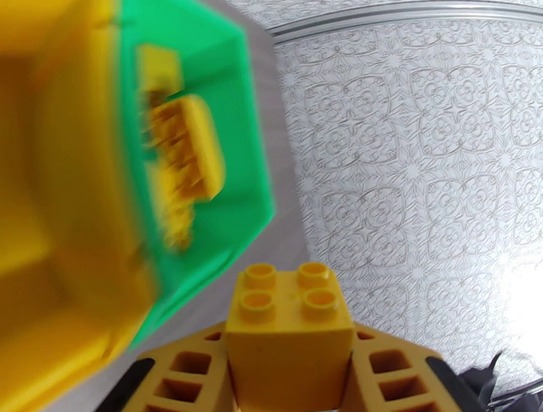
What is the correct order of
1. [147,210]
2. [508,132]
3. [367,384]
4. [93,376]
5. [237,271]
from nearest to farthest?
[367,384] → [147,210] → [93,376] → [237,271] → [508,132]

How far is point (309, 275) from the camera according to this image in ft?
0.261

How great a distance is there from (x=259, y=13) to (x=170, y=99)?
1.096 feet

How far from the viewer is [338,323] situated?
0.063 m

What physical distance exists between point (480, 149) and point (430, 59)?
0.650 ft

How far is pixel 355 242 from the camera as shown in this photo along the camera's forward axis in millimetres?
564

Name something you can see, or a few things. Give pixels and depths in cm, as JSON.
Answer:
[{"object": "yellow lego", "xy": [288, 326], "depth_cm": 6.2}, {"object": "green bin", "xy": [230, 168], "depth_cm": 19.5}]

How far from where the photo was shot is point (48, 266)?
10.6 cm

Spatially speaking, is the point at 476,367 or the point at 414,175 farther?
the point at 414,175

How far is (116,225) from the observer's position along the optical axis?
0.081 m

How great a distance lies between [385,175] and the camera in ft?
1.686

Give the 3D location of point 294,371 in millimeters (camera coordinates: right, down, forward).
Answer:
(5, 42, 63)

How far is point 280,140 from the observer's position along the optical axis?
45.3 cm

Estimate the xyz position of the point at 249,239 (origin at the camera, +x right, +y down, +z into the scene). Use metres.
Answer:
(-0.015, 0.024, 0.204)

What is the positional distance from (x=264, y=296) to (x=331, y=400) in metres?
0.038

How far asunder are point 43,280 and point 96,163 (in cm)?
7.9

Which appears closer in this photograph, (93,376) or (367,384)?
(367,384)

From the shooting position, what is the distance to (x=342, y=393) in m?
0.068
